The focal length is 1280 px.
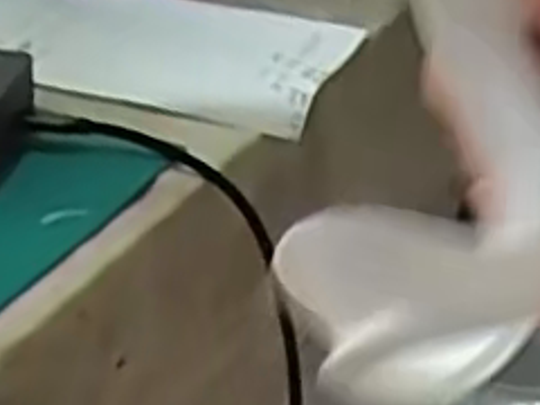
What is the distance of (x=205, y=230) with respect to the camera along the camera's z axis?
1.883 ft

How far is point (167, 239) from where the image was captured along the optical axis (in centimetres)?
55.0

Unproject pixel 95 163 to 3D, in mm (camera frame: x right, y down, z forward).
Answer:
(-75, -17, 563)

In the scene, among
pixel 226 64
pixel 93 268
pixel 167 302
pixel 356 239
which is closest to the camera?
pixel 356 239

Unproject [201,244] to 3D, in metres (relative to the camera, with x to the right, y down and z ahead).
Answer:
(-0.030, 0.018, 0.576)

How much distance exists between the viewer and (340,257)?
0.249m

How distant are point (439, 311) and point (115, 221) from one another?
0.298 m

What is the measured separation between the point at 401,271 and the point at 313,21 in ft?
1.499

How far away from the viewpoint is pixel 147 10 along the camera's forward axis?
27.62 inches

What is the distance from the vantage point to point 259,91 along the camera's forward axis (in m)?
0.610

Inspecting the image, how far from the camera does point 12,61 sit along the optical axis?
1.895 feet

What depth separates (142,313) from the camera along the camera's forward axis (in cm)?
55.2

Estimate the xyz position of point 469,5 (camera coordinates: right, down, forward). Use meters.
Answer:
(0.048, -0.048, 0.309)

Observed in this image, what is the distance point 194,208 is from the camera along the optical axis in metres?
0.559

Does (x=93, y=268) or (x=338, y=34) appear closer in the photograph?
(x=93, y=268)

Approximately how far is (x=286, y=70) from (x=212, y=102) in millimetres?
46

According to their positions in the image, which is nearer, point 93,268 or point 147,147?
point 93,268

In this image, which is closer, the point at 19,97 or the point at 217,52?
the point at 19,97

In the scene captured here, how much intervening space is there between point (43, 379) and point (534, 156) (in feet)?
0.833

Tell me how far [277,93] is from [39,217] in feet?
0.442

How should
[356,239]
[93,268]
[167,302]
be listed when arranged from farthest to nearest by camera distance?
[167,302] → [93,268] → [356,239]

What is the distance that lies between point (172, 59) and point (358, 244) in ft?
1.361

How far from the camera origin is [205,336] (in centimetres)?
61.9
